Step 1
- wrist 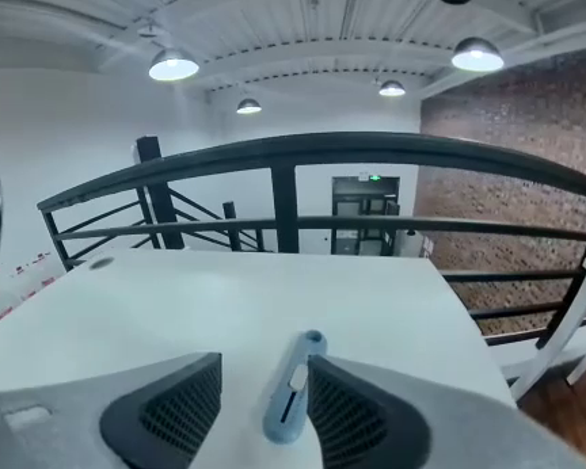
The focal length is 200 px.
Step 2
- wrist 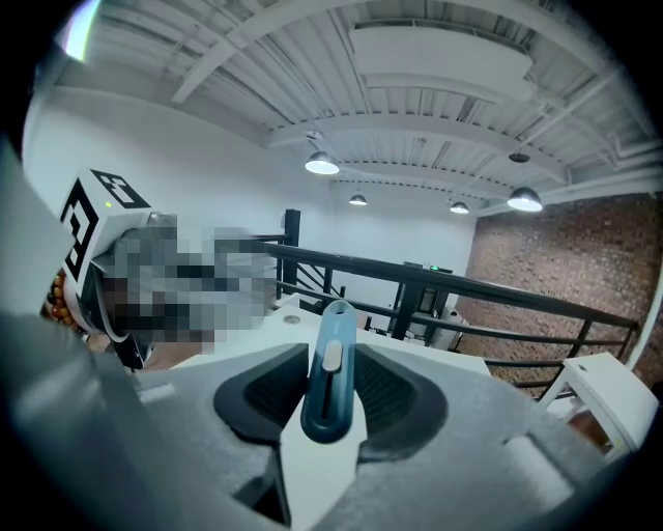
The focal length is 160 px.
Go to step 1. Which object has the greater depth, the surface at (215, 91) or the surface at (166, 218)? The surface at (215, 91), it's more distant.
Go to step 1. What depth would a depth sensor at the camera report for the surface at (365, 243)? I'd estimate 6.75 m.
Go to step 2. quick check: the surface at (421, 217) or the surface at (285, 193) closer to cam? The closer one is the surface at (285, 193).
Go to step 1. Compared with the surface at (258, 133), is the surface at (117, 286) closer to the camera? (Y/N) Y
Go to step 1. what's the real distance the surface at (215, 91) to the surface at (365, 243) Roughly 6.49 m.
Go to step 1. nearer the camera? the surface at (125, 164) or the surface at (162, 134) The surface at (125, 164) is closer.
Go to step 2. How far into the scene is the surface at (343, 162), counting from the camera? About 3.98 m.
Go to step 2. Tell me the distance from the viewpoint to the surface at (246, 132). Roughly 2.13 m from the viewpoint.
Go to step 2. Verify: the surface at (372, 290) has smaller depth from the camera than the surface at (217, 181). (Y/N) N
